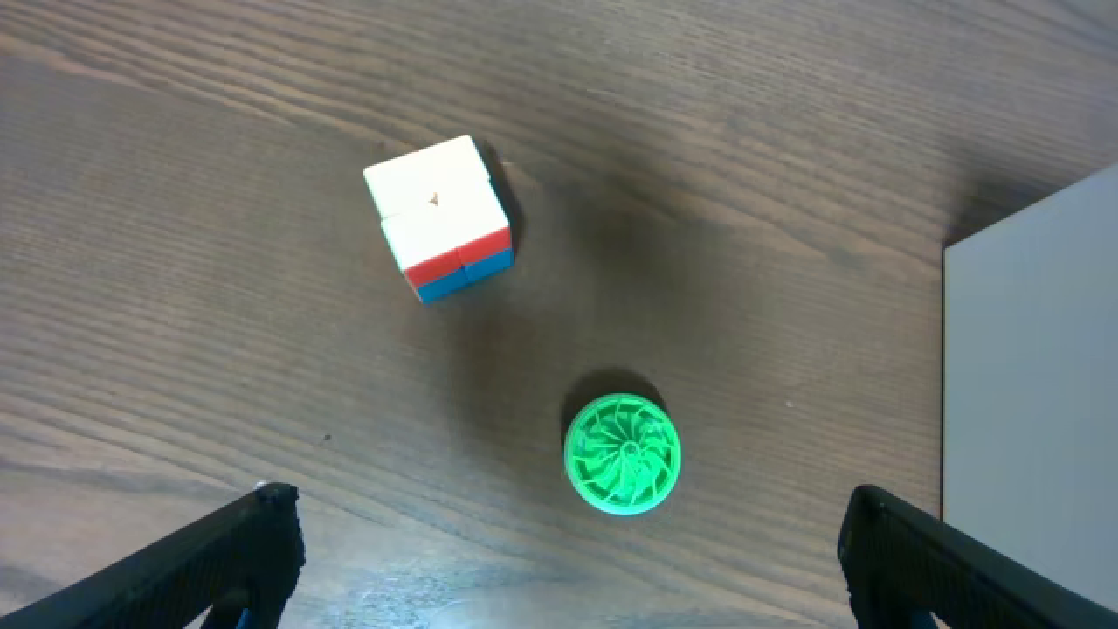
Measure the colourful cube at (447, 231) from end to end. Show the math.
Real span ≈ 6.4 cm
Edges: (414, 152), (469, 283)
Span in the image = √((469 - 414)² + (283 - 152)²) = 142 px
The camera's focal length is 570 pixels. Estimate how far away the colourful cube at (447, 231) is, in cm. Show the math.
Depth = focal length · real span / span in the image = 570 · 6.4 / 142 = 25.7 cm
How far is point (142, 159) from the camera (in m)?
0.286
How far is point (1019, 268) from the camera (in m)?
0.248
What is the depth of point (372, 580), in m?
0.246
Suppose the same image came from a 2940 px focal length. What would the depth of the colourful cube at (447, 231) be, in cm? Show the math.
Depth = focal length · real span / span in the image = 2940 · 6.4 / 142 = 132.5 cm
